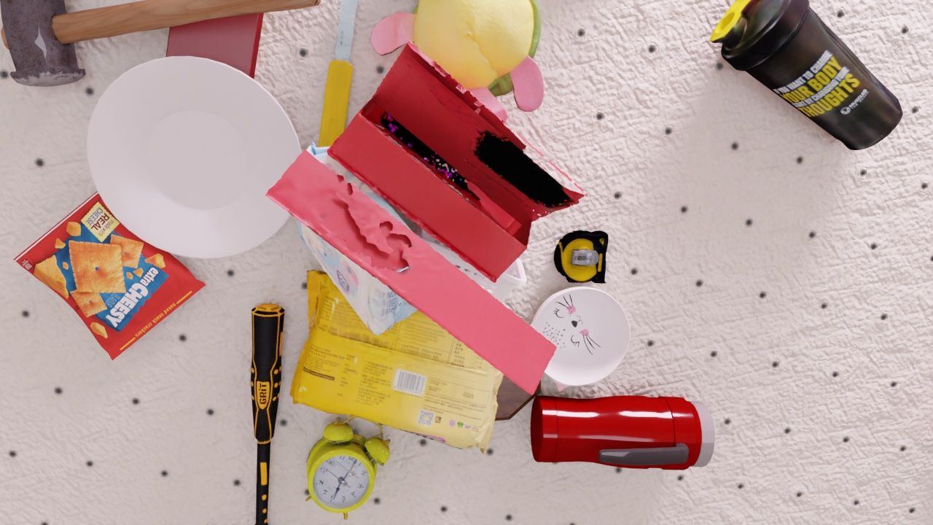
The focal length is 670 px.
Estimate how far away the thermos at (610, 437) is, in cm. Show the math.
Edges: (530, 428), (714, 434)
True size across the view ≈ 21.2 cm
Size in pixels = √((714 - 530)² + (434 - 428)²) = 184 px
Depth = focal length × true size / size in pixels = 670 × 21.2 / 184 = 77.2 cm
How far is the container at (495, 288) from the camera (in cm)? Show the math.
Edges: (420, 230), (507, 298)
True size across the view ≈ 12.1 cm
Size in pixels = √((507 - 420)² + (298 - 230)²) = 110 px
Depth = focal length × true size / size in pixels = 670 × 12.1 / 110 = 73.7 cm
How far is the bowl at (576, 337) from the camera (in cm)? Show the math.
Edges: (580, 286), (580, 386)
True size across the view ≈ 11.5 cm
Size in pixels = 386 - 286 = 100 px
Depth = focal length × true size / size in pixels = 670 × 11.5 / 100 = 77.0 cm
